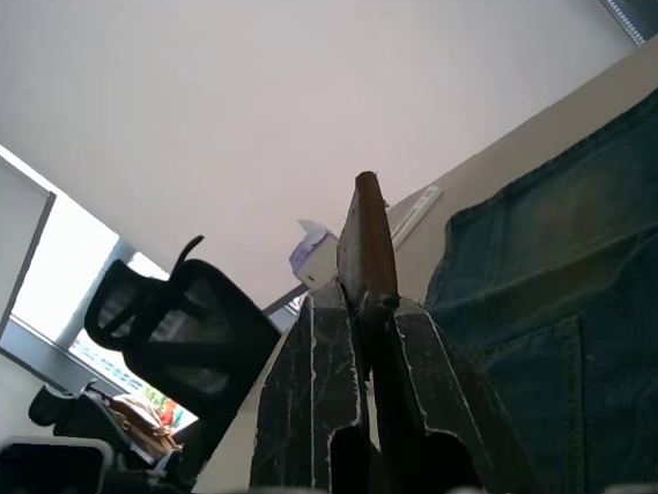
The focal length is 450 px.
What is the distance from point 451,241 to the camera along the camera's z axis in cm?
52.0

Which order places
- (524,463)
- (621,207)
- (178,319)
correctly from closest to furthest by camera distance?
(524,463) → (621,207) → (178,319)

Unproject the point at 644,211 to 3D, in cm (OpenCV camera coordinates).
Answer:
(21.2, -2.4, 30.4)

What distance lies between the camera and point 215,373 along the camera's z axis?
1.09 m

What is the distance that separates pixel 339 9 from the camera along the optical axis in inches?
32.06

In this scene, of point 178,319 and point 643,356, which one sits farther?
point 178,319

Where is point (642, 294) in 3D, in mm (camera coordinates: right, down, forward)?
(180, 27, 259)

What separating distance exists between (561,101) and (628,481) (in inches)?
18.54

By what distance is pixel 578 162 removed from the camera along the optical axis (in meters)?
0.41

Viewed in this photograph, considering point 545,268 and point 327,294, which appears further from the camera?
point 545,268

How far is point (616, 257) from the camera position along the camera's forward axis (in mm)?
296

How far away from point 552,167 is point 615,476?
316mm

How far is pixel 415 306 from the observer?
0.270 ft

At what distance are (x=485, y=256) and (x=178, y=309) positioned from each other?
0.86 m

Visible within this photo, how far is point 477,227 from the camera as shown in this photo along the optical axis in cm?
49.2

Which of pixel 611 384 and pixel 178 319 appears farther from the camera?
pixel 178 319

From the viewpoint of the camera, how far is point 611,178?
362 millimetres

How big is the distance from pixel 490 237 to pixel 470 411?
0.42 meters

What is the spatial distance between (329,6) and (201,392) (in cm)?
91.6

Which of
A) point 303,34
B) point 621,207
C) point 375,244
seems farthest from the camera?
point 303,34

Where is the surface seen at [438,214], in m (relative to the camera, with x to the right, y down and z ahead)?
(0.151, -0.044, 0.628)

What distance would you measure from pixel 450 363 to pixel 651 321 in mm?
234

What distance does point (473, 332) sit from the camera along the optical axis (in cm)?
37.3
